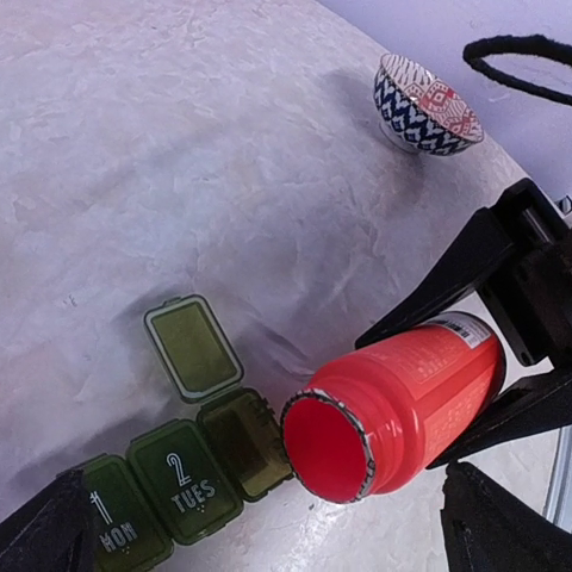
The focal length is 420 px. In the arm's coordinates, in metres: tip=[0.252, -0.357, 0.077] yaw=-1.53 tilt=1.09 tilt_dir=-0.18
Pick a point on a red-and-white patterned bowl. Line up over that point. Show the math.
Red-and-white patterned bowl: pixel (426, 118)
Where the gripper would land: (215, 506)
Offset right in the image ≈ 0.147 m
Offset up in the image ≈ 0.261 m
Image right, in the arm's axes = (cos(yaw), sin(yaw)) = (cos(-1.53), sin(-1.53)) = (0.041, -0.999)
Image up, in the arm's axes = (-sin(yaw), cos(yaw)) = (0.999, 0.041)
Move = offset right * image right + offset up * image up = 0.147 * (0.041, -0.999) + 0.261 * (0.999, 0.041) = (0.267, -0.136) m
New position = tip + move = (0.252, -0.357) + (0.267, -0.136) = (0.519, -0.493) m
Length of the move = sqrt(0.267^2 + (-0.136)^2) = 0.300 m
Lined up before moving (within 0.02 m)? 0.300 >= 0.02, so no
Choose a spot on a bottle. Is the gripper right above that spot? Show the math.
Bottle: pixel (373, 417)
Where the gripper would land: (215, 506)
Offset right in the image ≈ 0.034 m
Offset up in the image ≈ 0.023 m
Image right, in the arm's axes = (cos(yaw), sin(yaw)) = (cos(-1.53), sin(-1.53)) = (0.041, -0.999)
Image up, in the arm's axes = (-sin(yaw), cos(yaw)) = (0.999, 0.041)
Move = offset right * image right + offset up * image up = 0.034 * (0.041, -0.999) + 0.023 * (0.999, 0.041) = (0.024, -0.033) m
New position = tip + move = (0.252, -0.357) + (0.024, -0.033) = (0.276, -0.390) m
Length of the move = sqrt(0.024^2 + (-0.033)^2) = 0.041 m
Lined up (within 0.02 m)? 0.041 >= 0.02, so no
